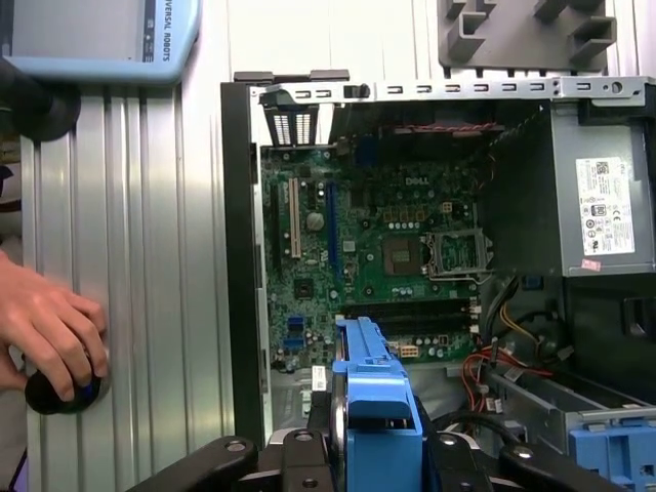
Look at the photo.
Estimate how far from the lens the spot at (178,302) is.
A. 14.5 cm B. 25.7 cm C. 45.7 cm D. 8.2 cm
C
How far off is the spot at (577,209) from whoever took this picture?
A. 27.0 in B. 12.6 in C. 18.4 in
B
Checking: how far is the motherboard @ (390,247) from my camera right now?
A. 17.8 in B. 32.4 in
A
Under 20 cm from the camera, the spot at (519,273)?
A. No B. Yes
A
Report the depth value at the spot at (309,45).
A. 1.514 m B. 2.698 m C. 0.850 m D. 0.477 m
D
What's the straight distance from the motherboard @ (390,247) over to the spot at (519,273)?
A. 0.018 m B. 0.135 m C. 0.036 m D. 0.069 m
B
